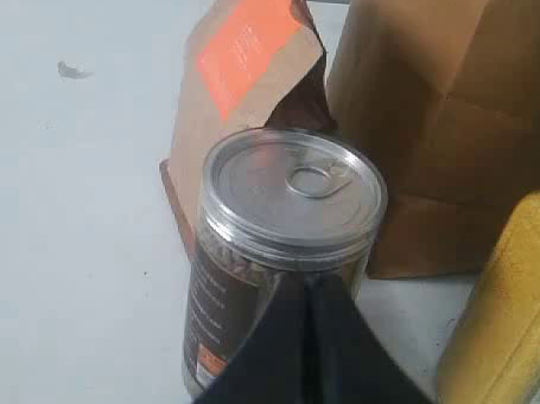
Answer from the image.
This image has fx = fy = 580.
* **side shift to align with the silver-lidded can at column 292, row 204:** left: 0.5 cm
* **fingers to the silver-lidded can forward along the gripper's axis:** 9.8 cm
